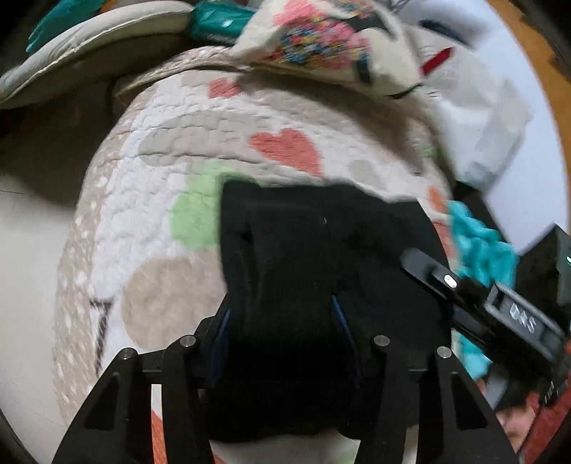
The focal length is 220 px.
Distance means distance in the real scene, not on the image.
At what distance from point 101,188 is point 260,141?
171mm

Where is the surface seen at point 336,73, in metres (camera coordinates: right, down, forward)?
(0.071, -0.226, 0.228)

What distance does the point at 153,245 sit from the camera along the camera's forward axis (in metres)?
0.139

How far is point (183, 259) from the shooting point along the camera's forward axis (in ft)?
0.473

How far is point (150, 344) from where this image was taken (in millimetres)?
113

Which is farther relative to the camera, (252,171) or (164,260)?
(252,171)

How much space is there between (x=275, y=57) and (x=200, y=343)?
297 millimetres

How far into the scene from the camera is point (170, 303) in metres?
0.129

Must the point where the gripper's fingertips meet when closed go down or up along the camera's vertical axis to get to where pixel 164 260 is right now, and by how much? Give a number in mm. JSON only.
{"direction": "up", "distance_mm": 21}

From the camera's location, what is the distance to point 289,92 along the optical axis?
25.6cm

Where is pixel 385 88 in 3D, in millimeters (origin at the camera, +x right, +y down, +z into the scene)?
(149, -223, 241)

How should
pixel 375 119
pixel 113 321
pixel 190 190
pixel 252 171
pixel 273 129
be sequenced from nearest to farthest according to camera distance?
pixel 113 321, pixel 190 190, pixel 252 171, pixel 273 129, pixel 375 119

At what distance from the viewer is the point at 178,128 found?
18.5 centimetres

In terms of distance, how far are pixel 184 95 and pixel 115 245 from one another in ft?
0.638

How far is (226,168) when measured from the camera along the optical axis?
0.190 metres

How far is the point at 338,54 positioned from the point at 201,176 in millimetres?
237

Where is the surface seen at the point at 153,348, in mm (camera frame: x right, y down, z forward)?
(-86, 71, 112)

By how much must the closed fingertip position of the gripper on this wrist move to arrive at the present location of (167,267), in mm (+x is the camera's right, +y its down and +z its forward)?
(-82, -16, 7)

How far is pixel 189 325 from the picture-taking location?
12.8cm

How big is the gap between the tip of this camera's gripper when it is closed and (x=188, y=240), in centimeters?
8.2

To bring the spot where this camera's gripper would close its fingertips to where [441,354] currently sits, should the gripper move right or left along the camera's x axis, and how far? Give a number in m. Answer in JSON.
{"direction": "right", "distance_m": 0.060}

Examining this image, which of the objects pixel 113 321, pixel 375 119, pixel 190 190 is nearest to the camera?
pixel 113 321

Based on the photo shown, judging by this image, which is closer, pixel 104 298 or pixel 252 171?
pixel 104 298

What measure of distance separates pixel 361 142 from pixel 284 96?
0.142 meters

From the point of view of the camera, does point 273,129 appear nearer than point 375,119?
Yes

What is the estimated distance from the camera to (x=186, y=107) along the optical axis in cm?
19.8

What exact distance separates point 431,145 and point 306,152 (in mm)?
421
